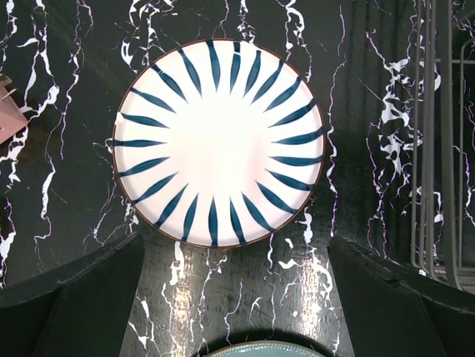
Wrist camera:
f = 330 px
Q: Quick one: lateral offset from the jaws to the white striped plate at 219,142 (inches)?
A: 0.8 inches left
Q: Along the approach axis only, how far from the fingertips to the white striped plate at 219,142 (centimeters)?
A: 17.2 centimeters
